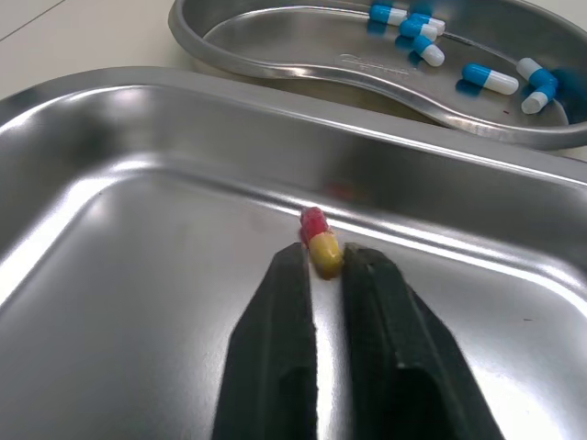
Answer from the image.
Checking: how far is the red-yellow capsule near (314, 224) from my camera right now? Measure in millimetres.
107 mm
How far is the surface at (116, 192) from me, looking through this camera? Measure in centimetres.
11.8 cm
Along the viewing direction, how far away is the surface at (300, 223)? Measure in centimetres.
11.3 cm
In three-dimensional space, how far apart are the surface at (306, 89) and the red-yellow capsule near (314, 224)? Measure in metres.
0.047 m
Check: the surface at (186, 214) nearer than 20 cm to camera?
yes
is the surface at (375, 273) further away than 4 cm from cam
yes
